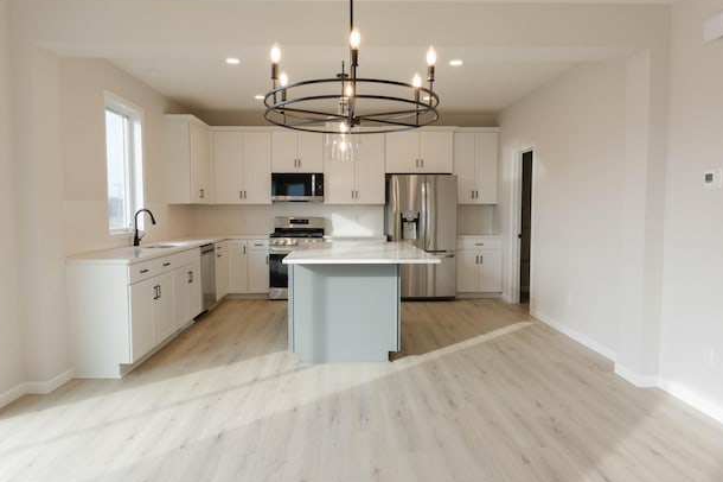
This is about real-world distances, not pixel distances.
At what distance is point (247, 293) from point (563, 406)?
4.41 m

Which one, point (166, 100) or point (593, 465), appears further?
point (166, 100)

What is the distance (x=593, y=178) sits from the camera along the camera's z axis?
13.0 ft

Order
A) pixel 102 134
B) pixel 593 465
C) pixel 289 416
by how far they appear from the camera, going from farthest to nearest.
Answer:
pixel 102 134 → pixel 289 416 → pixel 593 465

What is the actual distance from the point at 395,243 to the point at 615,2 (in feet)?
8.49

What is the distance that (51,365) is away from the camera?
3.07 meters

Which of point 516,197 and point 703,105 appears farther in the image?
point 516,197

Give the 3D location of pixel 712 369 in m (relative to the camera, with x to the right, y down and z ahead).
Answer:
(2.10, 0.77, 2.69)

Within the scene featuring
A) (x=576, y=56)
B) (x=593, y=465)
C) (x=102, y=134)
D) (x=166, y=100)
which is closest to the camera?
(x=593, y=465)

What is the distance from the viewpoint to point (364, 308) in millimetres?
3615

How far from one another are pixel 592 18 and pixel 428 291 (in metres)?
3.77

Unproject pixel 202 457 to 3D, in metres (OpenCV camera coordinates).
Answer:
(-0.78, 1.06, 2.21)

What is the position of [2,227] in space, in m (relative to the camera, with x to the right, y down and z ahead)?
(-2.26, -0.09, 2.84)

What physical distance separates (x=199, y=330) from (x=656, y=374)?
13.1 ft

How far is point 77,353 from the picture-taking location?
3271mm

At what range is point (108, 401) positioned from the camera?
2.87 meters

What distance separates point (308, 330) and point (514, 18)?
2.71 meters

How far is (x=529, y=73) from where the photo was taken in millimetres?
4490

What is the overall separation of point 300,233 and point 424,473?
4.64 metres

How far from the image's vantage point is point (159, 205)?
5212mm

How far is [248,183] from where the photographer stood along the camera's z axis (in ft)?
20.5

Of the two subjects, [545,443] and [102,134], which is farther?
[102,134]

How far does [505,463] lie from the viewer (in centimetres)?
216
